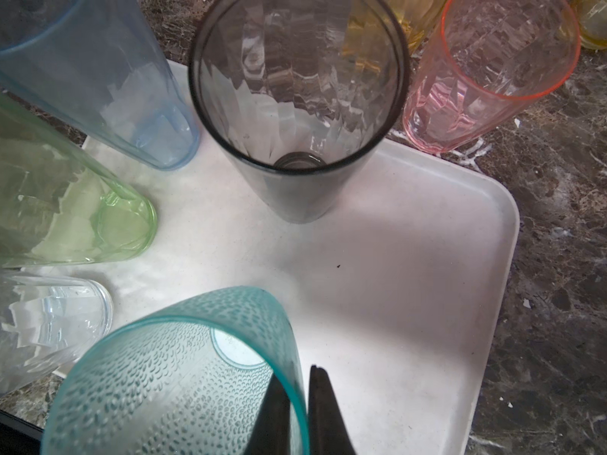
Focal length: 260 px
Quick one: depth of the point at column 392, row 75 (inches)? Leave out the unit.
4.1
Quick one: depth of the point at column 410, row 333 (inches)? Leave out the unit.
8.5
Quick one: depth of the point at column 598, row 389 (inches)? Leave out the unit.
8.4
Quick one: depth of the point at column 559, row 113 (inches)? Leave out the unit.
10.0
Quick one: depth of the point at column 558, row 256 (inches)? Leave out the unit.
9.1
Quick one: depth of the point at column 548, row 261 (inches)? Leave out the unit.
9.1
